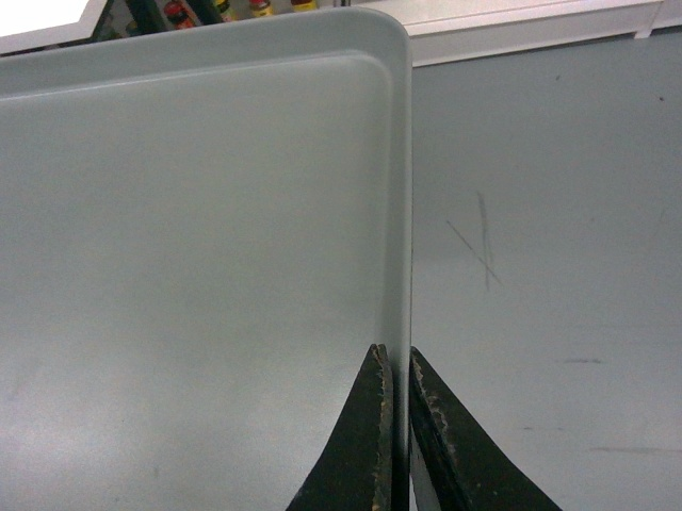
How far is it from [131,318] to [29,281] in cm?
4.7

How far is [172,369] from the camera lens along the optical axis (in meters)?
0.116

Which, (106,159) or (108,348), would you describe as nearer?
(108,348)

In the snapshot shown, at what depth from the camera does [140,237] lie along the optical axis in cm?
14.4

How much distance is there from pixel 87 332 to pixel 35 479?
40mm

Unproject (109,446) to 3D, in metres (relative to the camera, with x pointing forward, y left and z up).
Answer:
(0.109, 0.061, -0.047)

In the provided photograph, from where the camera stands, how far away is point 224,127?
16.6 centimetres

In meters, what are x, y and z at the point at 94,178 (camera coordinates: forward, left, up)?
(0.166, 0.099, 0.033)

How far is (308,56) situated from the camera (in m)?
0.174

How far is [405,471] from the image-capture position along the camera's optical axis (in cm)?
8.5

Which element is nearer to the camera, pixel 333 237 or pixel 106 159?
pixel 333 237

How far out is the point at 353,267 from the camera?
0.400 ft

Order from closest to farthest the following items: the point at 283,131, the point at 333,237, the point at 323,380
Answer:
the point at 323,380, the point at 333,237, the point at 283,131

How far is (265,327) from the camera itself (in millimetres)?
118

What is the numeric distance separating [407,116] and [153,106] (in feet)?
0.362

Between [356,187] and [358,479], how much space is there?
94 millimetres

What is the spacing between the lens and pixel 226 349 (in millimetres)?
117

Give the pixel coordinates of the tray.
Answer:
(193, 213)
